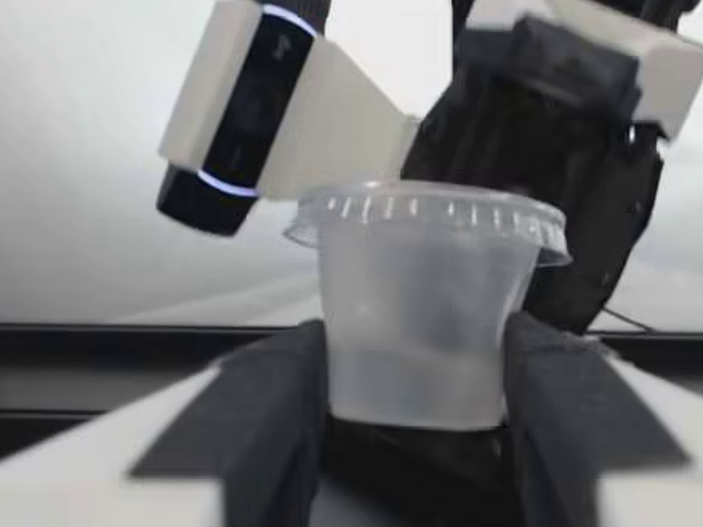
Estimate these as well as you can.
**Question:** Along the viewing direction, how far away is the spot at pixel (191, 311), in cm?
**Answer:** 93.0 centimetres from the camera.

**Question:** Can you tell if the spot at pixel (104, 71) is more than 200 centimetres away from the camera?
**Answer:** nope

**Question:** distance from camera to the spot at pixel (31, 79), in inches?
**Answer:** About 34.5 inches from the camera.

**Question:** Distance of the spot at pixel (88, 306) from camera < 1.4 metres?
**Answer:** yep

